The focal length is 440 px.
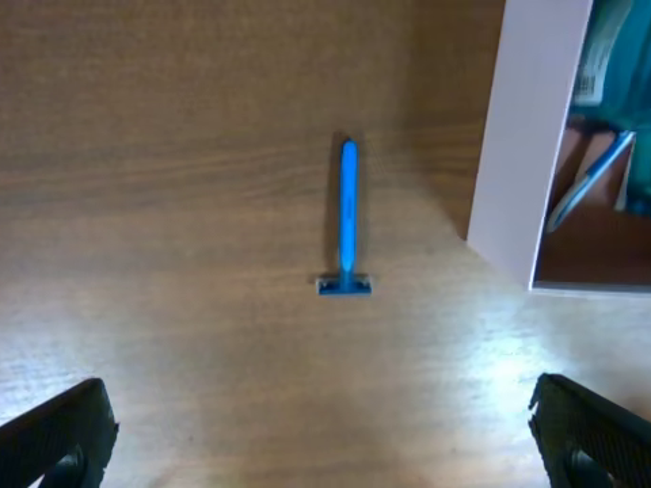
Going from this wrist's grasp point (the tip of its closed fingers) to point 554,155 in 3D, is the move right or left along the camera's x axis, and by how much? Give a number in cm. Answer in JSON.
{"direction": "right", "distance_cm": 11.8}

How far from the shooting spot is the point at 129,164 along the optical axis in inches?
11.90

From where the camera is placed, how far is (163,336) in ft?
1.121

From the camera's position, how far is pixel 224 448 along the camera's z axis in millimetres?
376

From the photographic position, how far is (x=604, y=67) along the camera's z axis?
0.691 feet

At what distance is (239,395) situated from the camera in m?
0.362

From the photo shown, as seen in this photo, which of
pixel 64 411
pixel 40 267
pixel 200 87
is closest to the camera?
pixel 64 411

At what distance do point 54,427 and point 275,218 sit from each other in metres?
0.251

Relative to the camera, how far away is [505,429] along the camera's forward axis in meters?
0.395

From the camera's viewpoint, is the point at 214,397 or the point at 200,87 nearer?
the point at 200,87

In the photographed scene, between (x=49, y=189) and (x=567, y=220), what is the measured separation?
0.379 meters

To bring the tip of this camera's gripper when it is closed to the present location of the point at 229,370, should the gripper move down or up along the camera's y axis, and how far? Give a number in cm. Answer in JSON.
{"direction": "down", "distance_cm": 6.8}

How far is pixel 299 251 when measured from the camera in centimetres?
33.0

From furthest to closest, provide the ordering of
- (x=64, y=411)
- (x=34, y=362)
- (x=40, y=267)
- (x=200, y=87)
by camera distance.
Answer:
(x=34, y=362), (x=40, y=267), (x=200, y=87), (x=64, y=411)

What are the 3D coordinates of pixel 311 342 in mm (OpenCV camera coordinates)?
(-11, 79, 353)

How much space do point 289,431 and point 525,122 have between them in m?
0.301

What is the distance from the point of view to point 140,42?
0.923 feet

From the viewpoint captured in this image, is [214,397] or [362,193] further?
[214,397]

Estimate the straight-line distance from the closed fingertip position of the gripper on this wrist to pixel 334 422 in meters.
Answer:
0.307

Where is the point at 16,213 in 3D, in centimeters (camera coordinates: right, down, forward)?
(-21.5, -2.1, 30.6)

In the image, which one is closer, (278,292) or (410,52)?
(410,52)

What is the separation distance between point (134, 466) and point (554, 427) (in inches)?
15.27

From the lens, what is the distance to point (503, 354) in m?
0.371

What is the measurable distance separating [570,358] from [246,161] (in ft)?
1.044

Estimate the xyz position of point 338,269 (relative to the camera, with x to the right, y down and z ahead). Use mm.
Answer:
(10, 19, 337)

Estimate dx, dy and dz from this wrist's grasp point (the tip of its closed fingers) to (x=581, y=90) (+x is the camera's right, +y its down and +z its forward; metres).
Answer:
(0.133, -0.114, 0.131)

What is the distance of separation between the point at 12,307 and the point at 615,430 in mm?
378
